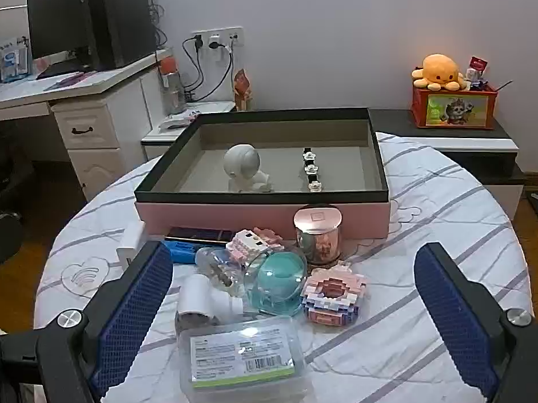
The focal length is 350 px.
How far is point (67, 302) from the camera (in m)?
0.291
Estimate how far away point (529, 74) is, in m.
1.320
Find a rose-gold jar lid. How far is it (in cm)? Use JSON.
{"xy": [315, 220], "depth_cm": 32.5}
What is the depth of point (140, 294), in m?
0.087
